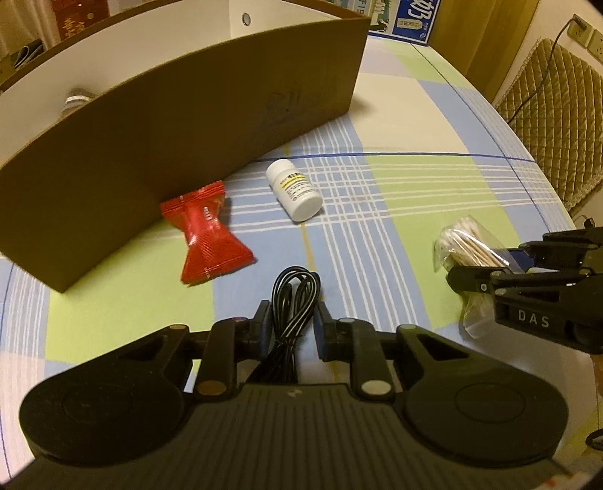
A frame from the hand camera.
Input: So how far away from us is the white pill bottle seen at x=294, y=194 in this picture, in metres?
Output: 0.200
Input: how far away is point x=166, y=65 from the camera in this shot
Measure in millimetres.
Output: 118
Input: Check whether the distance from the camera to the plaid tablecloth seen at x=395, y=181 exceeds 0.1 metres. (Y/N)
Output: Y.
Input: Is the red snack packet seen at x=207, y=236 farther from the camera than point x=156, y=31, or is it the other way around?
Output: point x=156, y=31
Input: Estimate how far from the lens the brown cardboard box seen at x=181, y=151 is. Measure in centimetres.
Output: 17.4
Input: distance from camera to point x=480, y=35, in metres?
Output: 0.509
